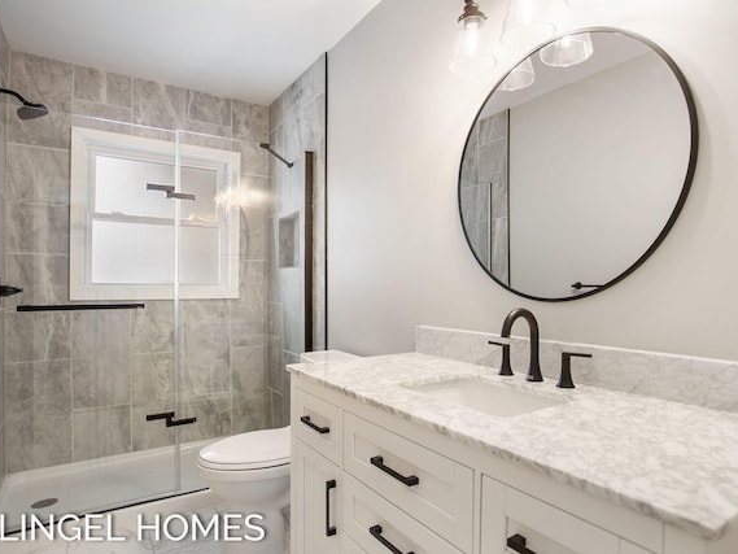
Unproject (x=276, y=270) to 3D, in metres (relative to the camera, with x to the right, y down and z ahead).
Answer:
(-0.58, -0.04, 2.87)

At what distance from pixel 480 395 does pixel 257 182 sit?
2.04 meters

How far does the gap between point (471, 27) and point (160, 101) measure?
2.39 m

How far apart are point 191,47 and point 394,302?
1884mm

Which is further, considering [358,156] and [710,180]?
[358,156]

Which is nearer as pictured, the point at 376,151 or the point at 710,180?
the point at 710,180

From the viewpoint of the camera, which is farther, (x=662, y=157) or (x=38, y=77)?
(x=38, y=77)

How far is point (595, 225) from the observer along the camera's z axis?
1238 mm

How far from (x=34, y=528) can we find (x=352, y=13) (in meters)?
2.85

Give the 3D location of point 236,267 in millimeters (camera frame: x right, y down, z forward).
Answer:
(-826, -57, 2830)

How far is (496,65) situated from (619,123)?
0.51 metres

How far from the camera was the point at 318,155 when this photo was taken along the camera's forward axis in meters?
2.65

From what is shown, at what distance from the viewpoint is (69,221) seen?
7.96ft

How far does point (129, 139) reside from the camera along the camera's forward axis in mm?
2569

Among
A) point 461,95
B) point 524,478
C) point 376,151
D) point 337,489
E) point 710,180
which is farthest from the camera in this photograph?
point 376,151

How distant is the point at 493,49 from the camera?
1526 mm

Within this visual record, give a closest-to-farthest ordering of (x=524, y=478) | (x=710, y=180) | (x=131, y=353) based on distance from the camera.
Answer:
(x=524, y=478), (x=710, y=180), (x=131, y=353)

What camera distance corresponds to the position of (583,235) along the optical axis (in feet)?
4.16

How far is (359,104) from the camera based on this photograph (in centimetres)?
228

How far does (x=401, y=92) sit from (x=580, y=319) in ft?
4.09

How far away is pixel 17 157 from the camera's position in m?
2.39

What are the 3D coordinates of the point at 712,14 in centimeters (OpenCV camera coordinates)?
(78, -59, 101)

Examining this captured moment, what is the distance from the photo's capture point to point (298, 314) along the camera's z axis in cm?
272
